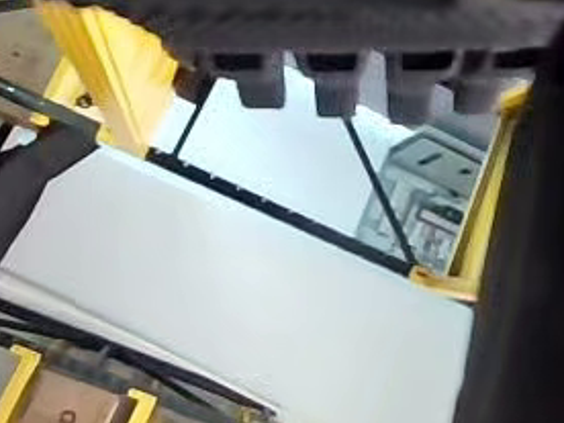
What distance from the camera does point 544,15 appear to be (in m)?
0.056

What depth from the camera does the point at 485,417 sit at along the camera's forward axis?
0.057 meters

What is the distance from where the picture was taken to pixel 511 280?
0.177 feet

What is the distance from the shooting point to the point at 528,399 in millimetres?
51

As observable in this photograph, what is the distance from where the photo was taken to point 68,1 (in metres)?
0.062

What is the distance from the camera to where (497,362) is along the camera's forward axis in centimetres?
5.5

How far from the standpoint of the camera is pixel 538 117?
51mm
